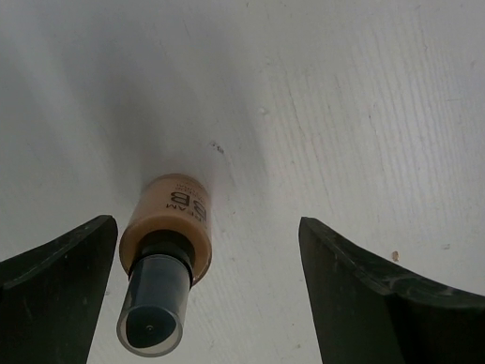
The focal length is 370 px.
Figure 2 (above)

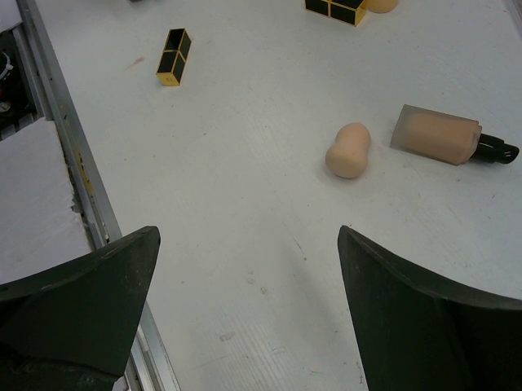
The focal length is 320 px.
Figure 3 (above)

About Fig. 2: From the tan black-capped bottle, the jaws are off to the right as seen in the photo.
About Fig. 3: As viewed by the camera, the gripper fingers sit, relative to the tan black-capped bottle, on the left.
